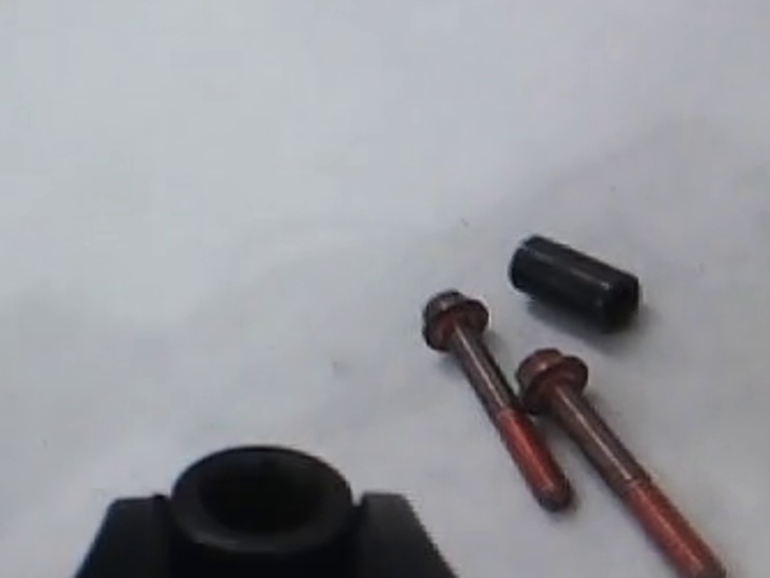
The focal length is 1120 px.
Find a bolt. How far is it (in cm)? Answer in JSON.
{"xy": [457, 321], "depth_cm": 33.5}
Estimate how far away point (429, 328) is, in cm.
33.7
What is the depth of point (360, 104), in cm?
43.9
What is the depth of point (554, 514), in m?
0.295
